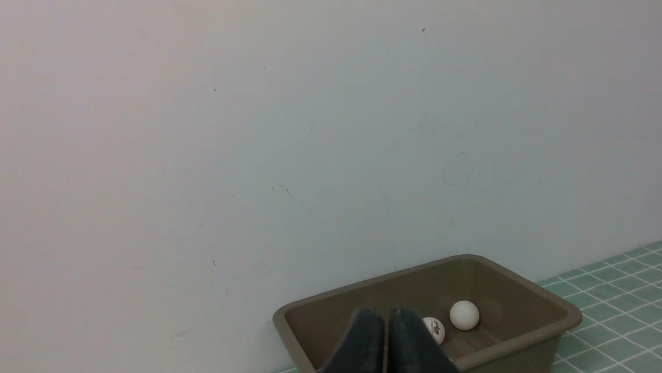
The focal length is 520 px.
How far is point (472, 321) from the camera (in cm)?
71.5
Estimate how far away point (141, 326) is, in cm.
61.1
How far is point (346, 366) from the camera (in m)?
0.088
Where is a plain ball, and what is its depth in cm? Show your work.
Position in the image: (463, 310)
Edges: (449, 315), (479, 315)
Apparent size = 479 - 449 = 30 px
Physical size ~ 4.0 cm
Distance = focal length * physical size / apparent size = 520 * 4.0 / 30 = 69.3 cm
